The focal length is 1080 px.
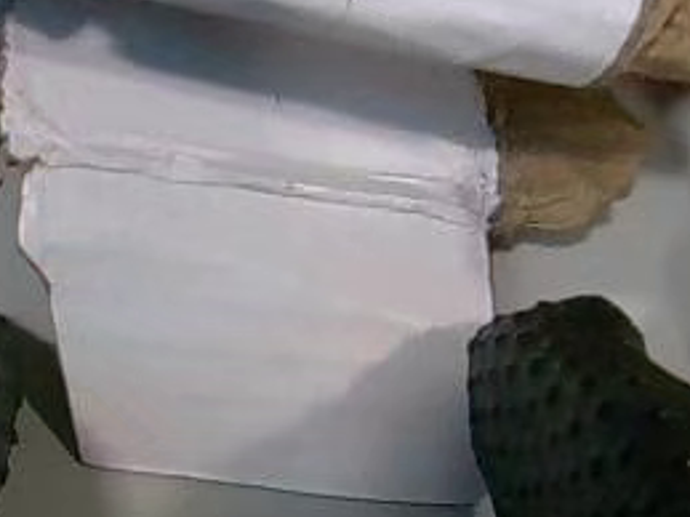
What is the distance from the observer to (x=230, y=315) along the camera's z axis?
9.9 cm

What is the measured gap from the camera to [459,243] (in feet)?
0.356

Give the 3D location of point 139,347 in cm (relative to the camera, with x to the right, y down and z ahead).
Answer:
(-1.9, 0.8, 9.7)

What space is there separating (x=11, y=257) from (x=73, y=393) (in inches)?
0.62

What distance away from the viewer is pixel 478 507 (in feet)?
0.343

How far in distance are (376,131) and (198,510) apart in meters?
0.040

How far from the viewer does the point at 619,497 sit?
78mm

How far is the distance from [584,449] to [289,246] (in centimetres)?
3.3

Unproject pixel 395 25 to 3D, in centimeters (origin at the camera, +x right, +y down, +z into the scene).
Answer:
(0.4, -2.0, 9.4)

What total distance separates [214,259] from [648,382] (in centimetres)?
3.9

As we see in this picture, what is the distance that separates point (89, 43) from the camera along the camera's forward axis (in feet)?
0.353

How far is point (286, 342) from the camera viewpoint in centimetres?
10.0

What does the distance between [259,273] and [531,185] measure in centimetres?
3.1

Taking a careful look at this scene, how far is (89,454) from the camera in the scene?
0.311 ft

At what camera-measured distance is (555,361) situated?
0.090 m

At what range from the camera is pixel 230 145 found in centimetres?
10.7

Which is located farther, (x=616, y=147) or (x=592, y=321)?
(x=616, y=147)

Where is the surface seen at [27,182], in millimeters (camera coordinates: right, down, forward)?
(-31, -7, 103)

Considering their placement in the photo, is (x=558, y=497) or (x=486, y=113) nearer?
(x=558, y=497)

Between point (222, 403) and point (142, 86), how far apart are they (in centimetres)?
3.4
